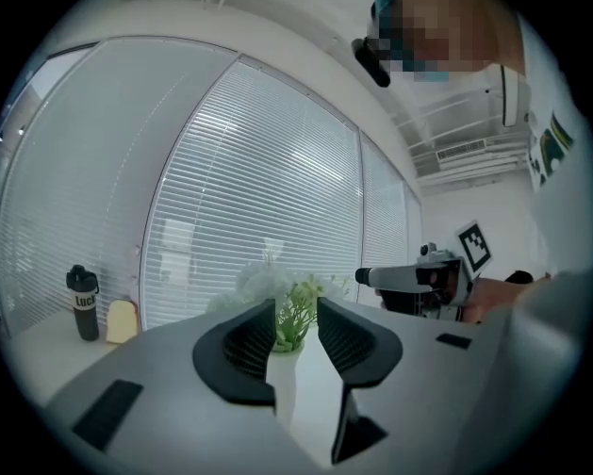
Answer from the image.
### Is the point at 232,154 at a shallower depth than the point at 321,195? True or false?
true

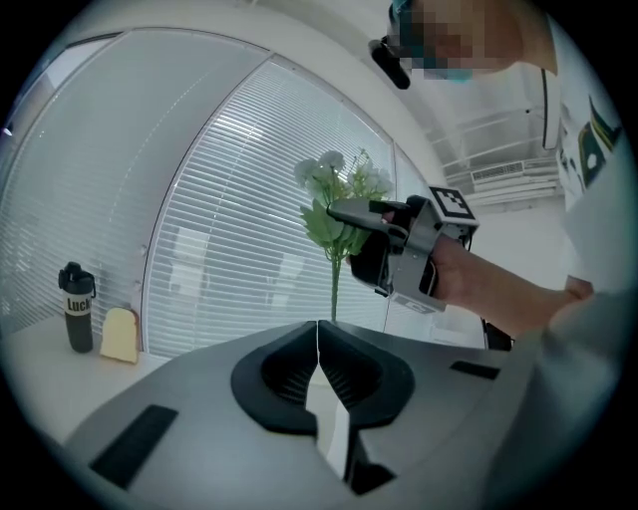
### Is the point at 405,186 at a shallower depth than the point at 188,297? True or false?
false

